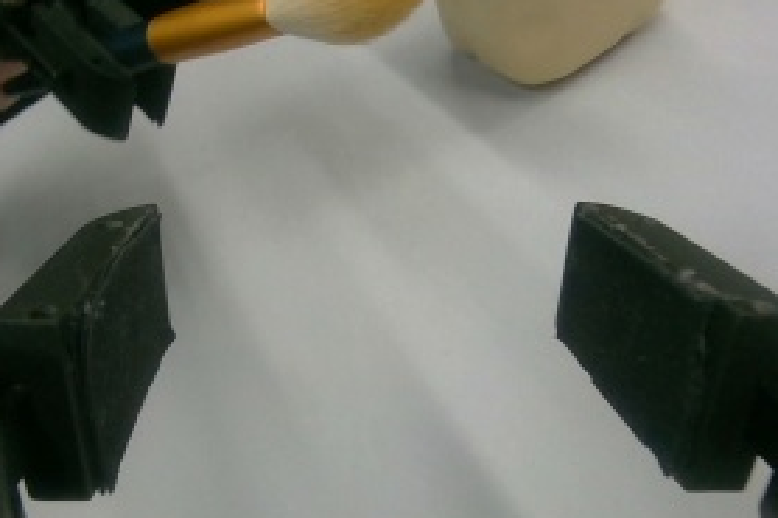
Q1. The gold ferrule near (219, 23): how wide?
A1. 13mm

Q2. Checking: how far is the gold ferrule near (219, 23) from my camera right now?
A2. 154mm

